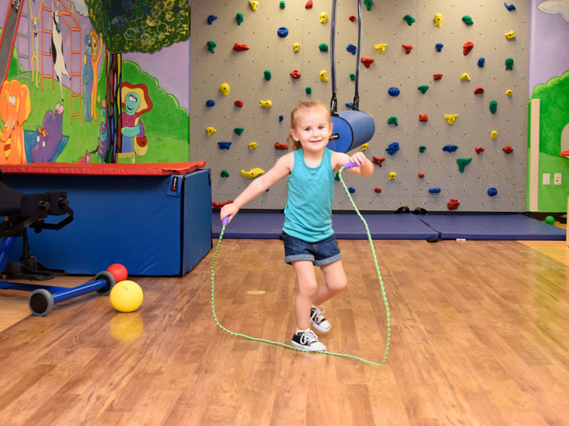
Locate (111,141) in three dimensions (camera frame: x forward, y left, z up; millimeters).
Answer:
(7076, 1768, 729)

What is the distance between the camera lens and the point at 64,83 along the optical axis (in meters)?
5.68

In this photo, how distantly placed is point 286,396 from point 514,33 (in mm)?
6021

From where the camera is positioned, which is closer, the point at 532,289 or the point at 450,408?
the point at 450,408

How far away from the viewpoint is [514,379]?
2.33m

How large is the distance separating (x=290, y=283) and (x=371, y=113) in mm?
3722

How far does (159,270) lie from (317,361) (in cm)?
175

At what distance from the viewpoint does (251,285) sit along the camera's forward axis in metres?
3.91

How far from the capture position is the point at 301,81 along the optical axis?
7271 mm

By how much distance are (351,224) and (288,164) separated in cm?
367

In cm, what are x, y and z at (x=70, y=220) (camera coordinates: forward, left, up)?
(352, 109, -4)

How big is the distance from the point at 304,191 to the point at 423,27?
5030 millimetres

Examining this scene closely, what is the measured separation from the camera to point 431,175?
7.30 m

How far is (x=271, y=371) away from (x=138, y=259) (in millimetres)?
1830

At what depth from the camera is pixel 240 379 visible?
2.35m

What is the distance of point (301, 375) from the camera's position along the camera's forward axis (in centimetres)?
239

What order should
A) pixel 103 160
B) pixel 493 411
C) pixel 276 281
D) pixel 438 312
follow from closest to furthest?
pixel 493 411 < pixel 438 312 < pixel 276 281 < pixel 103 160

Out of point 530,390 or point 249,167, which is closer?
point 530,390

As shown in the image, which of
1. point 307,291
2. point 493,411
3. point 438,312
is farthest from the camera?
point 438,312

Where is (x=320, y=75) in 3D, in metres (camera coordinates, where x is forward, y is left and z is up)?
(7.22, -0.38, 1.45)

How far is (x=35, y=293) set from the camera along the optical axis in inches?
124

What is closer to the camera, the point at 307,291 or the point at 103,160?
the point at 307,291

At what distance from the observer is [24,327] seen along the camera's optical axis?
2982mm
